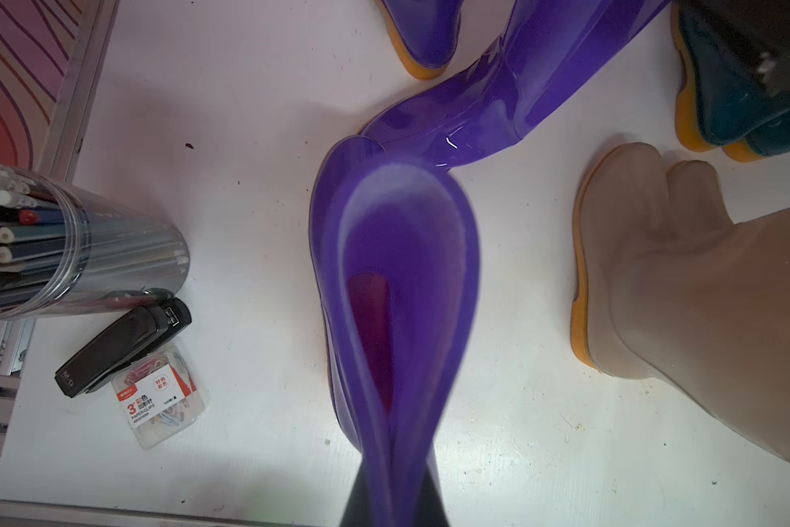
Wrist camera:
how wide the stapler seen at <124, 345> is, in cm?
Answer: Around 3.5cm across.
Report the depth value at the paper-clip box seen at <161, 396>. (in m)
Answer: It's roughly 0.301m from the lens.
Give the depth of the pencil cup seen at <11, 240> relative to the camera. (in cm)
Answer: 15.9cm, roughly.
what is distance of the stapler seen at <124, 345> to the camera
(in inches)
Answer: I'd estimate 11.2in.
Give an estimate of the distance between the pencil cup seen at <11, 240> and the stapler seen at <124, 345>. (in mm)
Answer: roughly 154mm
